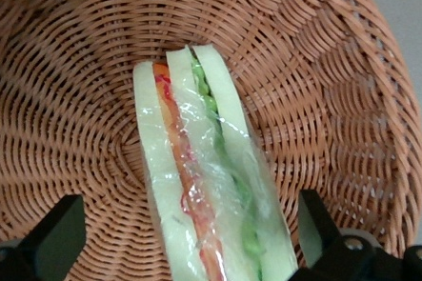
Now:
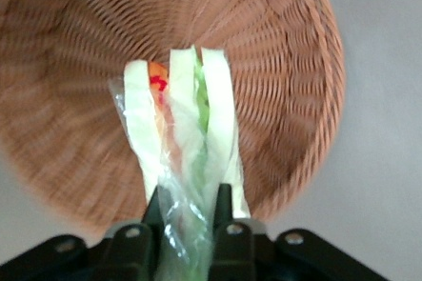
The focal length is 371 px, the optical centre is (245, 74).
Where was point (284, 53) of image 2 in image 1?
[321, 115]
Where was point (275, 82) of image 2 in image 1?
[310, 157]
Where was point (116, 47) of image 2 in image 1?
[76, 119]
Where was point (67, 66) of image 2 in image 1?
[4, 150]
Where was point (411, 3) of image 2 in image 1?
out of view
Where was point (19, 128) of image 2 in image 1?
out of view
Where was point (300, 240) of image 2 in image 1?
on the gripper
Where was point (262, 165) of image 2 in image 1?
hidden
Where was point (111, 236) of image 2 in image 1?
on the gripper
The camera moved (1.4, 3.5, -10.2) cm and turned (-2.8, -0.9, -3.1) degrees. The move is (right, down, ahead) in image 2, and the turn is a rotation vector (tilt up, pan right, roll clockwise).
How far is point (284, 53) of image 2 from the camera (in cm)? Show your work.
Match in image 1: (321, 115)
Lens distortion: small
Without the rotation = (321, 115) rotated by (2.8, 0.9, 3.1) degrees = (325, 101)
Shift in y = 101 - 53 = 48 px
Pixels from centre = 101 - 74 = 27 px
Depth = (focal length · move down - pixels from centre · move ahead) / shift = (371 · 3.5 - 27 · (-10.2)) / 48 = (1298.5 - (-275.4)) / 48 = 1573.9 / 48 = 32.8 cm
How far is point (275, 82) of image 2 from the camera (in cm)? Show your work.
Match in image 1: (310, 157)
Lens distortion: small
Without the rotation = (310, 157) rotated by (2.8, 0.9, 3.1) degrees = (311, 142)
Shift in y = 142 - 82 = 60 px
Pixels from centre = 142 - 74 = 68 px
Depth = (focal length · move down - pixels from centre · move ahead) / shift = (371 · 3.5 - 68 · (-10.2)) / 60 = (1298.5 - (-693.6)) / 60 = 1992.1 / 60 = 33.2 cm
